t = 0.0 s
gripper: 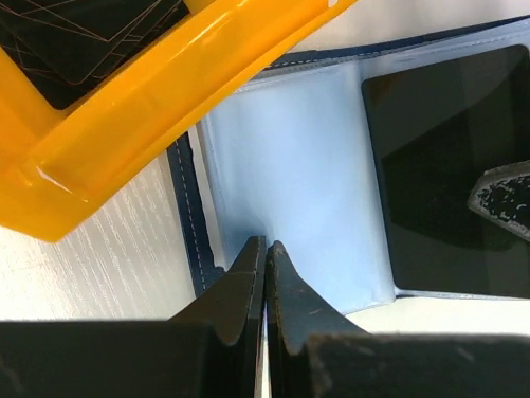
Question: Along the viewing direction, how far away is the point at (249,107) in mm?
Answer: Its depth is about 143 millimeters.

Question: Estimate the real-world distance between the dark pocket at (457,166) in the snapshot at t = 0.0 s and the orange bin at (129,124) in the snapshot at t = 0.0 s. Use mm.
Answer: I'd say 109 millimeters.

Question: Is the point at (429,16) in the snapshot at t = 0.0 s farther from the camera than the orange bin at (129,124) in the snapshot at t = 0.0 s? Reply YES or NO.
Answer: YES

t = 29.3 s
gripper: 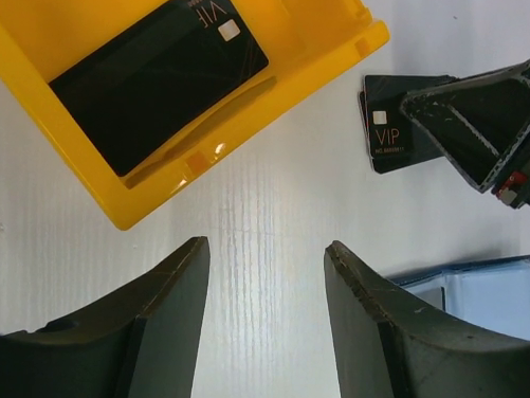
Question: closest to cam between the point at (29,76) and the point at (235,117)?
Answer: It's the point at (29,76).

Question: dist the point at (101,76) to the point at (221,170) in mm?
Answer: Looks like 77 millimeters.

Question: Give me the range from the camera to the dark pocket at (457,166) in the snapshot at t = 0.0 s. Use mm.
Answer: I'd estimate 143 millimeters.

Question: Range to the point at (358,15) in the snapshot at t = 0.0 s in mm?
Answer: It's roughly 154 millimeters from the lens.

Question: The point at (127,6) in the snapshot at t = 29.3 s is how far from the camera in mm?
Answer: Close to 205 millimeters.

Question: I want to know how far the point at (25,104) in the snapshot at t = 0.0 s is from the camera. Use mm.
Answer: Looks like 126 millimeters.

